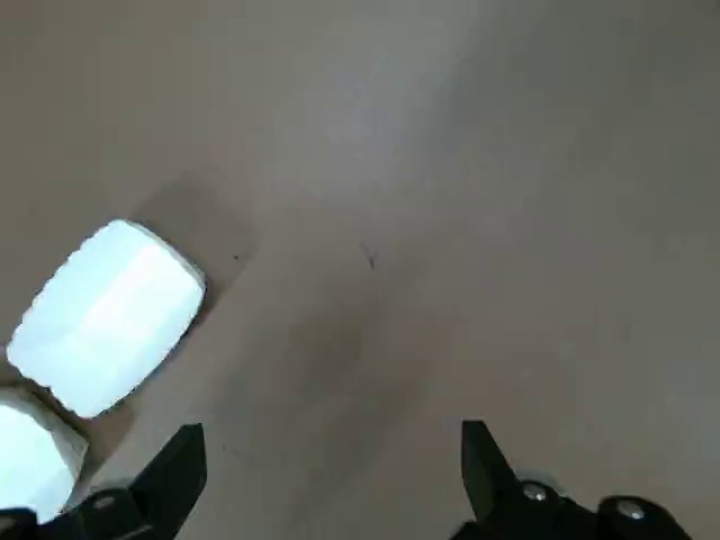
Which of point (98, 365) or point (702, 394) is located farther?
point (702, 394)

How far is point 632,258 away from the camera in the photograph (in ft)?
1.105

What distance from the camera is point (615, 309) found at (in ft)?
1.126

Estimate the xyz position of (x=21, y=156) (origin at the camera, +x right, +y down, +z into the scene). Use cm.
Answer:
(-24.5, -8.3, 31.1)

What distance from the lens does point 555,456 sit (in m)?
0.363

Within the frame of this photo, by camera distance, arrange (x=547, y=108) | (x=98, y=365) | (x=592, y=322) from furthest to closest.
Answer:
(x=592, y=322), (x=547, y=108), (x=98, y=365)

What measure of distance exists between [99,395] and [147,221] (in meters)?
0.127

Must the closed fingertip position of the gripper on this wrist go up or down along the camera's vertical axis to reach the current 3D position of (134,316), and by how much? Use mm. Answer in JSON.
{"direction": "up", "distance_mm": 25}

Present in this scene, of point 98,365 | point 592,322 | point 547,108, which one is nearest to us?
point 98,365

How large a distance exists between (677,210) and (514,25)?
0.187 metres

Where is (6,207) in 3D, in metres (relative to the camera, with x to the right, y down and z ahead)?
(-0.261, -0.047, 0.317)

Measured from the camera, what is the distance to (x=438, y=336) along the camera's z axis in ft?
1.124

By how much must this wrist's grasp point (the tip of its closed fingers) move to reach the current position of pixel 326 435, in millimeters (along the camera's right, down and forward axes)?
(-20, 79, 198)

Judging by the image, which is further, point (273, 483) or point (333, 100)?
point (273, 483)

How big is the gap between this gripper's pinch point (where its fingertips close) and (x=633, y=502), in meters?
0.093

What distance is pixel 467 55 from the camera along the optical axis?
0.308 metres

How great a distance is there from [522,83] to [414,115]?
0.081m

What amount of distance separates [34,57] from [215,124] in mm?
130

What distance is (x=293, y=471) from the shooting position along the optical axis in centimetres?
35.8

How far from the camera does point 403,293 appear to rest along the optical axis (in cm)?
33.6

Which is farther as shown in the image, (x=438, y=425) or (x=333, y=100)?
(x=438, y=425)

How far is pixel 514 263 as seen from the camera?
0.335 metres

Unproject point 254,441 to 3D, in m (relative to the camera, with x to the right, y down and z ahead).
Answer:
(-0.087, 0.138, 0.353)

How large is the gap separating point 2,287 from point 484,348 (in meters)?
0.373

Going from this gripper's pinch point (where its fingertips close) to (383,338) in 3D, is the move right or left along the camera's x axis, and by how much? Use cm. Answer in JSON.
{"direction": "right", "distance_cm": 2.5}

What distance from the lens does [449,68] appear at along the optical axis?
0.310 m

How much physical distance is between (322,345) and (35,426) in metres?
0.213
